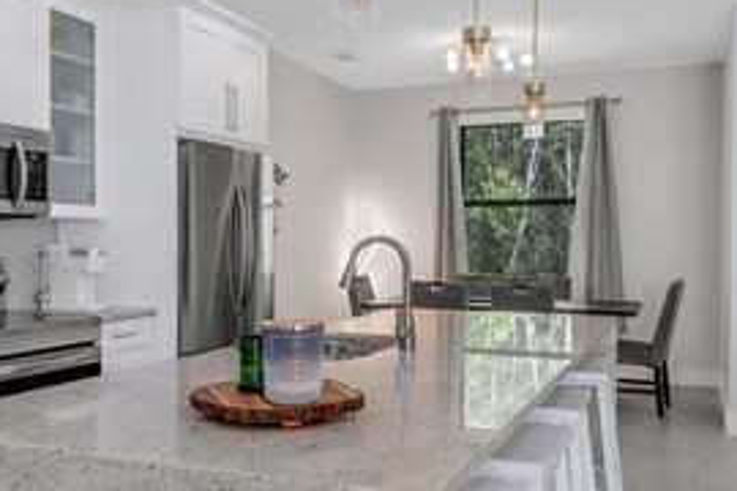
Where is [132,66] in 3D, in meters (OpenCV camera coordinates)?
(-1.27, -0.95, 4.45)

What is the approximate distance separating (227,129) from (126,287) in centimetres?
110

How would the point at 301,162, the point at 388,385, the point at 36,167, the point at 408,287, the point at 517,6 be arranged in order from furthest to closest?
the point at 301,162 > the point at 517,6 > the point at 36,167 > the point at 408,287 > the point at 388,385

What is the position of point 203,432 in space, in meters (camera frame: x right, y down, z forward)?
(-0.30, 0.34, 1.47)

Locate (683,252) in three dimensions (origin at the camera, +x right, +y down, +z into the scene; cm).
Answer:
(269, 7, 721)

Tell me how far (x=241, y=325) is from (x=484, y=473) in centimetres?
300

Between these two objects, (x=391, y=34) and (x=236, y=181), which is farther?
(x=391, y=34)

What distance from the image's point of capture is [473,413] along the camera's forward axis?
164cm

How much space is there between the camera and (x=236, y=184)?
4.69 m

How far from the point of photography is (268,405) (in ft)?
5.04

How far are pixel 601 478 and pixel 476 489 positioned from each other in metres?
2.68

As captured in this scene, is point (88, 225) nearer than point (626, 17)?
Yes

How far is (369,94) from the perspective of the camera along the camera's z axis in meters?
8.17

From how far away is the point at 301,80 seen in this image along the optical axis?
706cm

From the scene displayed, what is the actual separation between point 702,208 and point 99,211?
5.08m

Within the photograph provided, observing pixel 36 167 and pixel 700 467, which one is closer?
pixel 36 167

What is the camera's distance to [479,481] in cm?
188

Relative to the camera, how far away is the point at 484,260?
7928 mm

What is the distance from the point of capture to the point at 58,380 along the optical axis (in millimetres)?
3504

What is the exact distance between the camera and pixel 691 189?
7185 mm

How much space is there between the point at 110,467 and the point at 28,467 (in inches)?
6.8

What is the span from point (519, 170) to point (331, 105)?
6.12 feet

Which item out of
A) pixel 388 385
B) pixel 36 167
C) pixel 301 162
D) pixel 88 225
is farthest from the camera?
pixel 301 162
